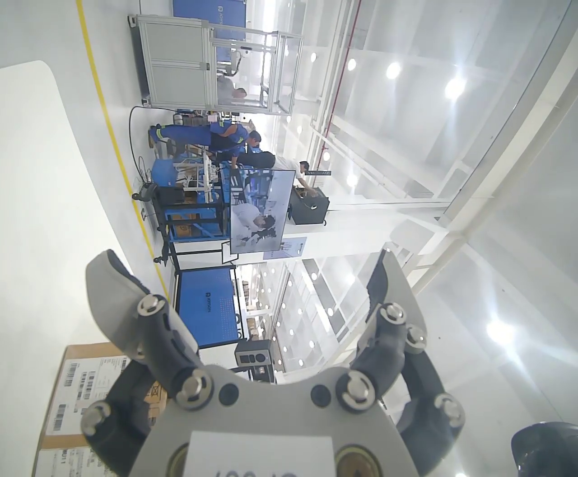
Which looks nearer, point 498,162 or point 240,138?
point 240,138

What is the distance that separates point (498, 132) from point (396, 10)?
11.774 ft

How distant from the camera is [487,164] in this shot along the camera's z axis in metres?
4.633

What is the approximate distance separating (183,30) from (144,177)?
5.745 ft

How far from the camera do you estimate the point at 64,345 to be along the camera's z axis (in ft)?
1.011

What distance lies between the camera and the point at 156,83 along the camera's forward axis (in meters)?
2.579

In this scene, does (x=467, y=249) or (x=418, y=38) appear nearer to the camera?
(x=418, y=38)

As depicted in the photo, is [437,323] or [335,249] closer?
[335,249]

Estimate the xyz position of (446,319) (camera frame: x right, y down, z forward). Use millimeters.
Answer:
(5415, 2431, 6602)

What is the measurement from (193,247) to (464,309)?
305.62 inches

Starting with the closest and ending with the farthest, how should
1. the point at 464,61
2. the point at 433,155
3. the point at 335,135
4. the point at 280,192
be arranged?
the point at 280,192 → the point at 464,61 → the point at 433,155 → the point at 335,135

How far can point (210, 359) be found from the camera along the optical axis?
3.138m

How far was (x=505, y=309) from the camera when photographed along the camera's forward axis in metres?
5.337

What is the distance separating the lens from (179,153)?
394.2cm

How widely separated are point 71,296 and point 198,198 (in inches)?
124.05

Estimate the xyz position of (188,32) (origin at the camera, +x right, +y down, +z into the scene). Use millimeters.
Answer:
(-1017, -2419, 2330)

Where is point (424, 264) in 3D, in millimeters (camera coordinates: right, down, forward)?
(4012, 584, 5738)

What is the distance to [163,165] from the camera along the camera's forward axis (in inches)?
125.01

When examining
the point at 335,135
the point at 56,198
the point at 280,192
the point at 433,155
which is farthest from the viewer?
the point at 335,135

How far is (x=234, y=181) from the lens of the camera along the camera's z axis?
265.9 centimetres

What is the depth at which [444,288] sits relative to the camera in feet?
21.508

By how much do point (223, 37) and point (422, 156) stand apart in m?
5.375

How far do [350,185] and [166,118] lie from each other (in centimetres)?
523.0
